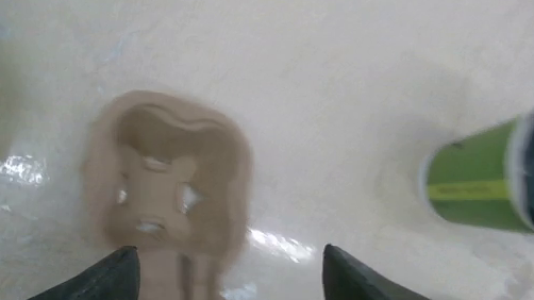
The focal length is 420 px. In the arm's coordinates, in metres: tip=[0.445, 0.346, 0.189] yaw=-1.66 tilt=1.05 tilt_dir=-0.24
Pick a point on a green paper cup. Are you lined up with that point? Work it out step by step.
Green paper cup: pixel (498, 178)
Where the gripper would land if lowered vertically: (179, 262)
Error right in the picture ≈ 0.186 m
Error up in the picture ≈ 0.051 m
Picture right, in the arm's axes = (cos(yaw), sin(yaw)) = (cos(-1.66), sin(-1.66)) = (-0.089, -0.996)
Picture up, in the arm's axes = (-sin(yaw), cos(yaw)) = (0.996, -0.089)
Move = error right × picture right + error up × picture up = 0.186 × (-0.089, -0.996) + 0.051 × (0.996, -0.089) = (0.034, -0.190) m
New position = tip + move = (0.445, 0.346) + (0.034, -0.190) = (0.479, 0.156) m
Distance to move = √(0.034² + (-0.190)²) = 0.193 m
Lined up (within 0.02 m)? 0.193 ≥ 0.02, so no
